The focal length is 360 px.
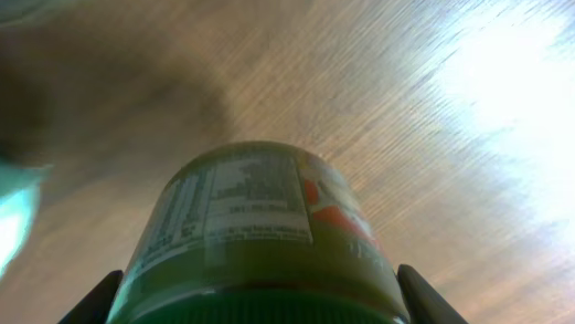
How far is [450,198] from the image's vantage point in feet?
0.60

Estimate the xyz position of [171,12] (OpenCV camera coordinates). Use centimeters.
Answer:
(-4.2, -5.4, 12.5)

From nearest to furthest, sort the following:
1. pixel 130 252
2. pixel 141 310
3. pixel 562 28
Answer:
1. pixel 141 310
2. pixel 562 28
3. pixel 130 252

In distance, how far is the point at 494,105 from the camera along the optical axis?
6.24 inches

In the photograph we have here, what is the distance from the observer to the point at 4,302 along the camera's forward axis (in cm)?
19.4

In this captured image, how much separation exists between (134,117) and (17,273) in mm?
120

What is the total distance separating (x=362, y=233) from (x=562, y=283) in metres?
0.22

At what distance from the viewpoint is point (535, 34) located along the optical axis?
14.4 centimetres

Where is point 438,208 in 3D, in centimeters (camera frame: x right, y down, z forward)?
(7.7, 2.3, 18.7)

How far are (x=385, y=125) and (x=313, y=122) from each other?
0.03m

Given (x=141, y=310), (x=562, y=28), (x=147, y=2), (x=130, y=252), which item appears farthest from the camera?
(x=130, y=252)

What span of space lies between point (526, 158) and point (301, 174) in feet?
0.46

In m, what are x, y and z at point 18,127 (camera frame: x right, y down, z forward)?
(-0.112, -0.014, 0.141)

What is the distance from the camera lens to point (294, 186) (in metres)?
0.08

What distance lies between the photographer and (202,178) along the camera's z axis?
87 millimetres

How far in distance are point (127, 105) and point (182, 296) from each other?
10.5cm

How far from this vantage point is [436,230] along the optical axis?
195 millimetres

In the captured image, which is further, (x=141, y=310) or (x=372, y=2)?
(x=372, y=2)

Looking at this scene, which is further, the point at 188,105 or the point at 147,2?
the point at 188,105

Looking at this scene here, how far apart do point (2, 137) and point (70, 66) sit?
0.154 feet

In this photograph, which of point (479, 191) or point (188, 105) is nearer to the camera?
point (188, 105)

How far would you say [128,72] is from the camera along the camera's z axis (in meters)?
0.14

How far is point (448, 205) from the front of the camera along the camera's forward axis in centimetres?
18.6
